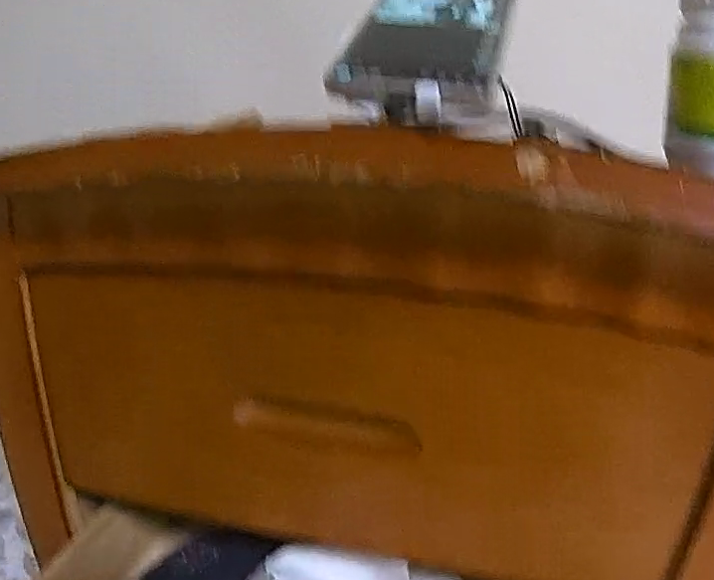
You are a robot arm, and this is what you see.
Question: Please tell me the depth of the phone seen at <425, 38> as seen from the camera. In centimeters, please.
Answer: About 29.6 centimeters.

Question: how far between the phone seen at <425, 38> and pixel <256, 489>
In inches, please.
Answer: Best guess: 10.2 inches.

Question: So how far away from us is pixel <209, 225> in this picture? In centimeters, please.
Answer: Depth: 28.3 centimeters.

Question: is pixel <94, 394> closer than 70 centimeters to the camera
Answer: Yes

